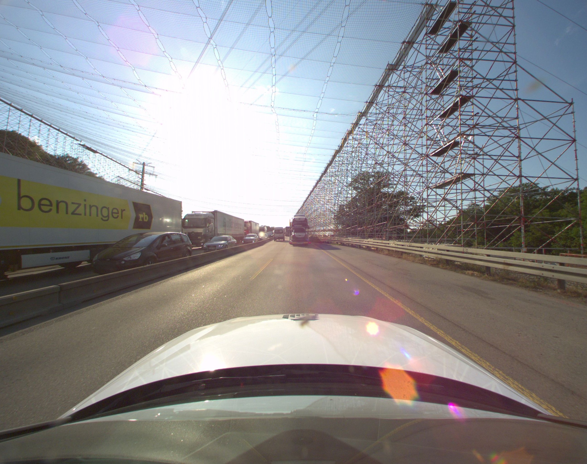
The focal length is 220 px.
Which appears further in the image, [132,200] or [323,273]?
[132,200]

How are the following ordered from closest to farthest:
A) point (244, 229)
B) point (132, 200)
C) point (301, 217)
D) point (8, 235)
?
1. point (8, 235)
2. point (132, 200)
3. point (301, 217)
4. point (244, 229)

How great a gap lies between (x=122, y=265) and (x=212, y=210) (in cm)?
1664

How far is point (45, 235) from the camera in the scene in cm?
757

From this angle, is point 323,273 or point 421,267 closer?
point 323,273

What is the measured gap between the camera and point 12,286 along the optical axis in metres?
6.78

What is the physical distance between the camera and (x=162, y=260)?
9140mm

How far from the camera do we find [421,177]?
1902 centimetres

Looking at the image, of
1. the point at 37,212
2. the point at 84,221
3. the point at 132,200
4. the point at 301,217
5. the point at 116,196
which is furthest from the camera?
the point at 301,217

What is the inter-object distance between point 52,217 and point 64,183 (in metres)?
1.35

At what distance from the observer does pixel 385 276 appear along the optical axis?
24.7 feet

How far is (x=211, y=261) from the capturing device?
12.3 metres

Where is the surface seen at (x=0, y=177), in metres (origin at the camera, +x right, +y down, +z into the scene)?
(-8.73, -1.54, 6.44)

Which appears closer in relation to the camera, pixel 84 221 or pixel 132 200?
pixel 84 221

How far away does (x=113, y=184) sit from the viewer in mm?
10428

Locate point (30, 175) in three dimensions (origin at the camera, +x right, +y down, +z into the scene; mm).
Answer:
(-8751, -1782, 7190)

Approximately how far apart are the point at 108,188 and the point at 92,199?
3.23ft

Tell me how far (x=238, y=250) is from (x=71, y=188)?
10.9 m

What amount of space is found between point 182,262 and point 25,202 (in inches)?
198

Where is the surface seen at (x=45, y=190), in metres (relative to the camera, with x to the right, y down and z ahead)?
(-8.72, -1.37, 7.60)

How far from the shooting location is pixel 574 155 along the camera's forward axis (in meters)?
11.2

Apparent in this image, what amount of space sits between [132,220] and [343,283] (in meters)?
11.4

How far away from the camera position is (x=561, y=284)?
17.6 feet
